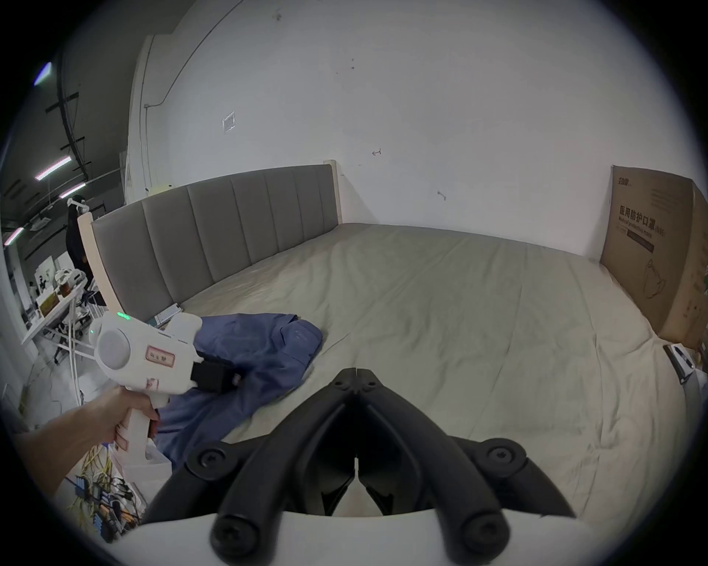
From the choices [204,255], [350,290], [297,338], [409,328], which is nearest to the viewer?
[297,338]

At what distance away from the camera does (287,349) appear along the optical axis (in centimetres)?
32.5

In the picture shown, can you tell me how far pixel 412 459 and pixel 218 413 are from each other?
306 millimetres

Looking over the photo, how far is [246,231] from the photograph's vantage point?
69.9 centimetres

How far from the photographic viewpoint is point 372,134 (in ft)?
2.99

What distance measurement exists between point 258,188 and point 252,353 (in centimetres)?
64.5

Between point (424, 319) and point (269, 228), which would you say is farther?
point (269, 228)

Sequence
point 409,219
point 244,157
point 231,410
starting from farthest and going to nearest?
point 244,157, point 409,219, point 231,410

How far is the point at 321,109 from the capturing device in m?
0.95

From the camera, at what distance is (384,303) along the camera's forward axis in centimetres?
44.4

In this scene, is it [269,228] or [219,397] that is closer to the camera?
[219,397]

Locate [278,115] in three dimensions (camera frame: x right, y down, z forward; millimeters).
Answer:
(-519, -1169, 1088)

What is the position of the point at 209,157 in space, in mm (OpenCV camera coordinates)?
(-1582, -1386, 1665)

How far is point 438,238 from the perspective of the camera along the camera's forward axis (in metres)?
0.81

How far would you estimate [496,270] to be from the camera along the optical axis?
535 mm

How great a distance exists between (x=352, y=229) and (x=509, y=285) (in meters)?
0.79

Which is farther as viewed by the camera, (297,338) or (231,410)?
(297,338)

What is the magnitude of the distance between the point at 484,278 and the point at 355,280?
0.35 meters

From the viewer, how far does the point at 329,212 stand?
1101 mm

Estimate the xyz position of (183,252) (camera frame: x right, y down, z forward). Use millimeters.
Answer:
(-526, -96, 506)

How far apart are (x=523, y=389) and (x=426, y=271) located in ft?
1.31

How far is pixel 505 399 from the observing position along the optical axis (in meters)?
0.21

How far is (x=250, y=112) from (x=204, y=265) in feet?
4.82
